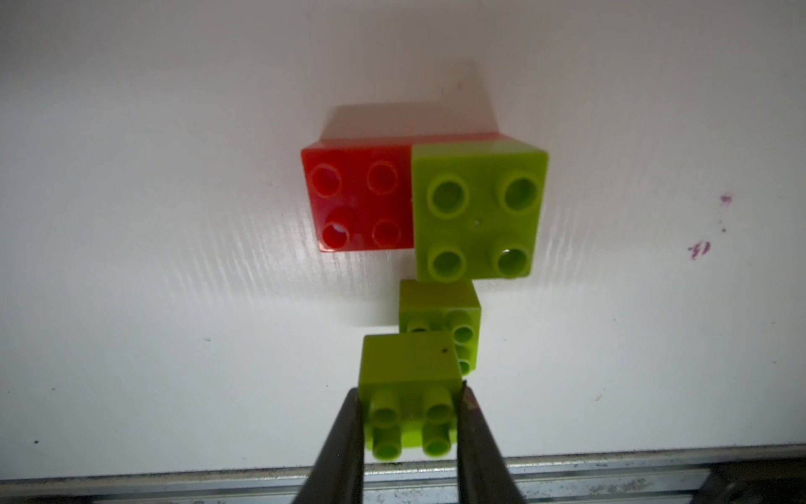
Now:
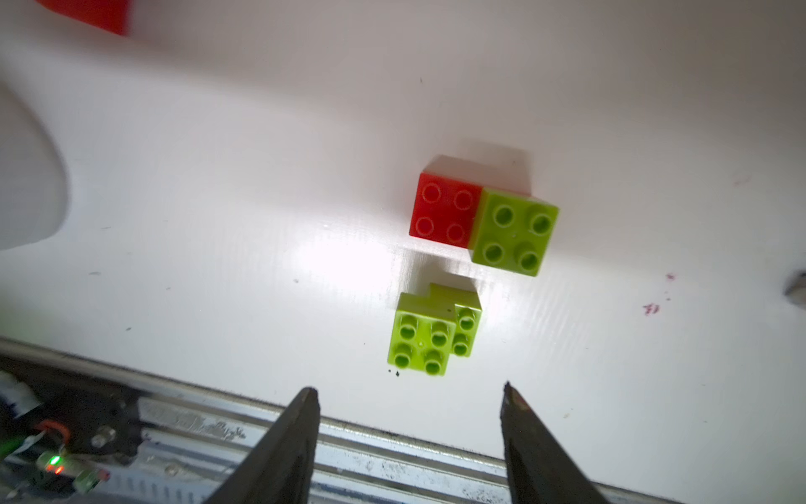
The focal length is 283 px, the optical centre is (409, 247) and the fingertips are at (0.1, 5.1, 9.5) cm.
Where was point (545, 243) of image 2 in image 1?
[533, 224]
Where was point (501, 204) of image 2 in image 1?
[439, 176]
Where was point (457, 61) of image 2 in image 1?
out of view
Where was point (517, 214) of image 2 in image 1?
[471, 187]
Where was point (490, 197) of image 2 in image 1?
[418, 166]
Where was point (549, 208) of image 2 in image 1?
[529, 159]
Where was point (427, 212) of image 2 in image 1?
[330, 214]
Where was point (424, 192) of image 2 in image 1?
[314, 183]
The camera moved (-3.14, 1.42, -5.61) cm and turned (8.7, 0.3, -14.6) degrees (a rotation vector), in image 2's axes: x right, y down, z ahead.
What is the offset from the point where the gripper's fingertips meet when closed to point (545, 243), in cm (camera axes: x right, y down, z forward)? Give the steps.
In image 1: (533, 224)
Lens distortion: small
With the camera's turn undone = (533, 224) rotated by (-8.7, -0.3, 14.6) degrees = (529, 299)
Parallax in y = 299 - 243 = 56 px
Pixels from centre = 299 - 247 = 52 px
Depth = (focal length × move down - pixels from centre × move ahead) / parallax = (283 × 1.42 - 52 × (-5.61)) / 56 = (401.86 - (-291.72)) / 56 = 693.58 / 56 = 12.4 cm
Right of the camera = (x - centre x) × depth / focal length = (545 - 409) × 12.4 / 283 = 6.0 cm
Down from the camera = (y - centre y) × depth / focal length = (243 - 247) × 12.4 / 283 = -0.2 cm
Offset = (right, down, depth) - fingertips = (6.0, -0.2, 12.4) - (0.1, 5.1, 9.5) = (5.9, -5.3, 2.9) cm
Would closing now pinch that exact spot? no
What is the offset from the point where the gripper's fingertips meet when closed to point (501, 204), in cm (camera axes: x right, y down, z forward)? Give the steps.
In image 1: (439, 176)
Lens distortion: small
With the camera's turn undone = (439, 176) rotated by (-8.7, -0.3, 14.6) degrees = (448, 229)
Parallax in x = 448 - 501 = -53 px
Pixels from centre = 448 - 409 = 39 px
Depth = (focal length × move right - pixels from centre × move ahead) / parallax = (283 × (-3.14) - 39 × (-5.61)) / (-53) = (-888.62 - (-218.79)) / (-53) = -669.83 / (-53) = 12.6 cm
Right of the camera = (x - centre x) × depth / focal length = (501 - 409) × 12.6 / 283 = 4.1 cm
Down from the camera = (y - centre y) × depth / focal length = (204 - 247) × 12.6 / 283 = -1.9 cm
Offset = (right, down, depth) - fingertips = (4.1, -1.9, 12.6) - (0.1, 5.1, 9.5) = (4.0, -7.0, 3.1) cm
Would closing now pinch that exact spot? no
